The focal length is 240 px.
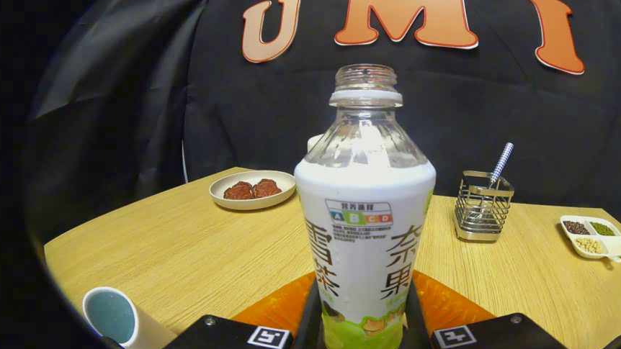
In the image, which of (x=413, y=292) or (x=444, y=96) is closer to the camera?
(x=413, y=292)

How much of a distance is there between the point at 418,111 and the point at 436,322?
0.468 meters

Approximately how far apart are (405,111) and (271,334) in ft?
1.619

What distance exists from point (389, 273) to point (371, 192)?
1.71 inches

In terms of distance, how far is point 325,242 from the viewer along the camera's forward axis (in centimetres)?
8.8

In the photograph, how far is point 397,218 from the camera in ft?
0.249

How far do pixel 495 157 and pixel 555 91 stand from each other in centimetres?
24.4

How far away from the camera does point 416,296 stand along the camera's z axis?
9.5 centimetres

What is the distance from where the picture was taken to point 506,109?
13.52 inches

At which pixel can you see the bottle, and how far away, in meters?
(365, 247), 0.081 meters

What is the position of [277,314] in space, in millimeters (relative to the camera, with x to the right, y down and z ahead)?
(-20, 73, 92)

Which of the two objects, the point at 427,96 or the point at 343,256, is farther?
the point at 427,96

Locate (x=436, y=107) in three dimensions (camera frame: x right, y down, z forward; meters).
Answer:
(0.254, -0.163, 0.420)

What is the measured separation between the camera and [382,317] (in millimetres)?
93

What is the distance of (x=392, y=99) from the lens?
8.3 centimetres

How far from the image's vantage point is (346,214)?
78 millimetres

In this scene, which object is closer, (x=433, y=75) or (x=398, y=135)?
(x=398, y=135)

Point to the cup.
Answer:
(117,322)

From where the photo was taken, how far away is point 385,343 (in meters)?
0.100
